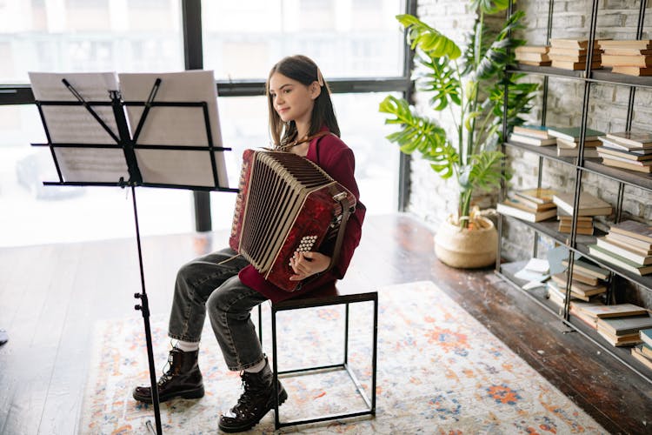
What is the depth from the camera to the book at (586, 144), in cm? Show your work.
Edges: (556, 143), (601, 143)
Actual size across the line of sight ≈ 18.8 cm
Size in the image = 601 - 556 = 45 px
Focal length ≈ 660 px
Distance from the camera = focal length · actual size / size in the image = 660 · 18.8 / 45 = 275.7 cm
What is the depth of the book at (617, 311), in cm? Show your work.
Edges: (581, 312), (645, 308)
Actual size across the line of sight ≈ 26.3 cm
Size in the image = √((645 - 581)² + (312 - 308)²) = 64 px
Distance from the camera = focal length · actual size / size in the image = 660 · 26.3 / 64 = 271.2 cm
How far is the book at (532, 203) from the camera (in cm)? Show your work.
Edges: (508, 198), (555, 207)
Actual size across the line of sight ≈ 22.0 cm
Size in the image = √((555 - 508)² + (207 - 198)²) = 48 px
Distance from the camera = focal length · actual size / size in the image = 660 · 22.0 / 48 = 302.5 cm
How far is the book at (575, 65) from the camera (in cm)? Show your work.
Edges: (550, 65), (601, 66)
Actual size across the line of sight ≈ 20.5 cm
Size in the image = √((601 - 550)² + (66 - 65)²) = 51 px
Distance from the camera = focal length · actual size / size in the image = 660 · 20.5 / 51 = 265.3 cm
